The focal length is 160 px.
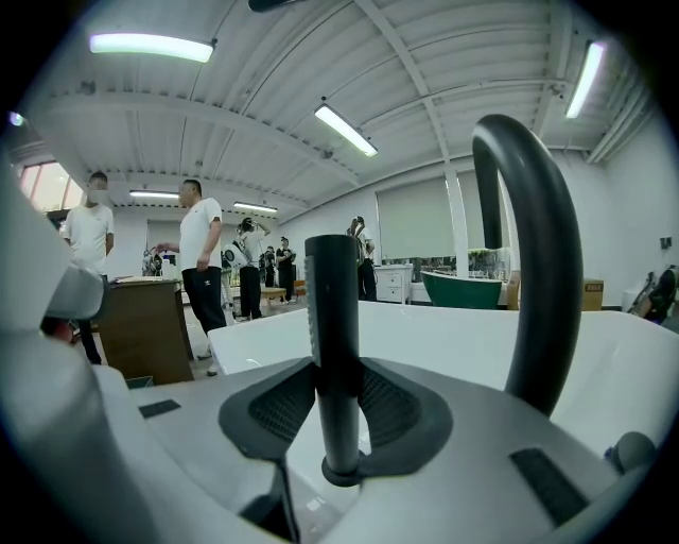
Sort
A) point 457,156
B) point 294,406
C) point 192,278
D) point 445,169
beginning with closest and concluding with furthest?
1. point 294,406
2. point 192,278
3. point 457,156
4. point 445,169

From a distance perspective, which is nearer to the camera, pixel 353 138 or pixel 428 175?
pixel 353 138

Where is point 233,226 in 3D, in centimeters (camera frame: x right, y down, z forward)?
(-335.5, -158.7, 441.3)

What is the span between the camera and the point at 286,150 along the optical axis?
223.4cm

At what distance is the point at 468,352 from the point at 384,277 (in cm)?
253.8

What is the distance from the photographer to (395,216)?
319.6cm

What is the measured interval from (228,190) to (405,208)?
12.575 ft

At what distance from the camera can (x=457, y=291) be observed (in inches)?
73.76

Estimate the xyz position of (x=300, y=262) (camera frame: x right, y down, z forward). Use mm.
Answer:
(-1271, -453, 5087)

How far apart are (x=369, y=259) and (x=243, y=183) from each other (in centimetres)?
333.1

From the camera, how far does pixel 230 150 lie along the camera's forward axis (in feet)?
6.305

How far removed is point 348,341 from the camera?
0.076 meters

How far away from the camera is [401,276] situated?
2.571 meters

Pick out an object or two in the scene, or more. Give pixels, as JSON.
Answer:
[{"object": "dark ring", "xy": [341, 473]}]

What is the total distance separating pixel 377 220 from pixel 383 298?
1742 millimetres

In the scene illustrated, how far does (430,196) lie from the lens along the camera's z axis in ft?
8.859

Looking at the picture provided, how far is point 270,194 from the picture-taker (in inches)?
143.10

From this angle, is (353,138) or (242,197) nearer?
(353,138)
